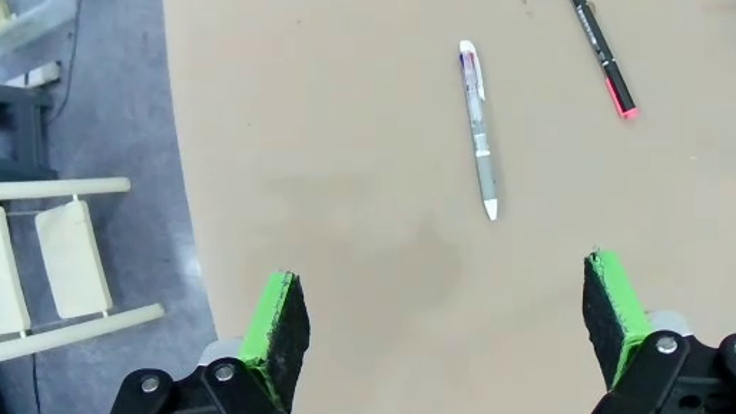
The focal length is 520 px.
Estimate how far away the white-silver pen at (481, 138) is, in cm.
40.7
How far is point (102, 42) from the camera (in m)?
1.416
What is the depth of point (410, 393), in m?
0.388
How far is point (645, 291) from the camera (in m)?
0.385
